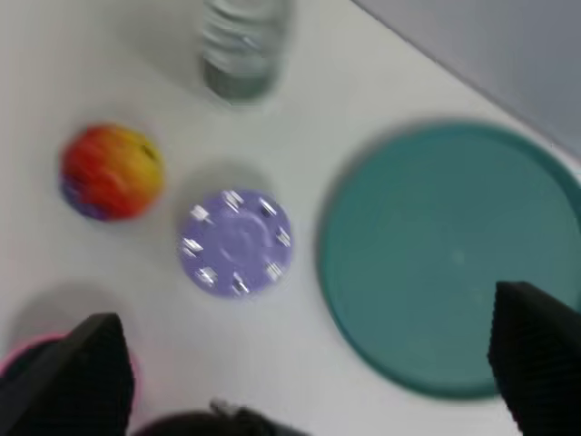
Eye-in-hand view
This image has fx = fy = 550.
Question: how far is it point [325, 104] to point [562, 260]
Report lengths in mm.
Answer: Straight-line distance, point [325, 104] to point [562, 260]: 227 mm.

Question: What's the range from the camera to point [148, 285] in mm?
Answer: The depth at point [148, 285] is 400 mm.

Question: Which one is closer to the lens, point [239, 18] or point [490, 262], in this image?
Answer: Depth-wise, of point [239, 18] and point [490, 262], the nearer is point [239, 18].

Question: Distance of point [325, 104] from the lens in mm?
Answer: Looking through the camera, point [325, 104] is about 446 mm away.

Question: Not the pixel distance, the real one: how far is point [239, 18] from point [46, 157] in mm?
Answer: The distance from point [239, 18] to point [46, 157] is 176 mm.

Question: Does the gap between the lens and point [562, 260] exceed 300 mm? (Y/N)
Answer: Y

